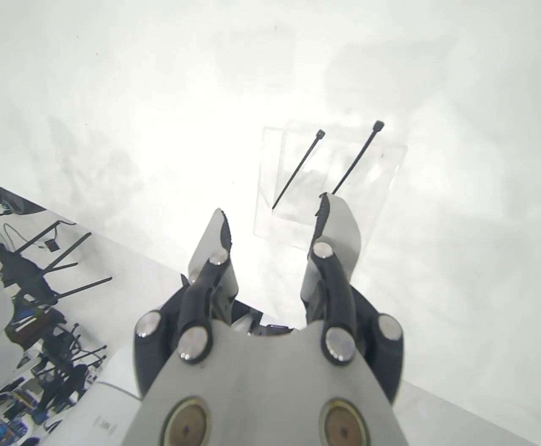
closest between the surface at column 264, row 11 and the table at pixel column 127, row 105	the surface at column 264, row 11
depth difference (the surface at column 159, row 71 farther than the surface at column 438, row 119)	5 centimeters
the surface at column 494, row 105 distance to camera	12 centimeters
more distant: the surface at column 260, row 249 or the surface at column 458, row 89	the surface at column 260, row 249
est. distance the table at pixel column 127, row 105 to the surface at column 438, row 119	30 centimeters
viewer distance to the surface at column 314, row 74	14 centimeters
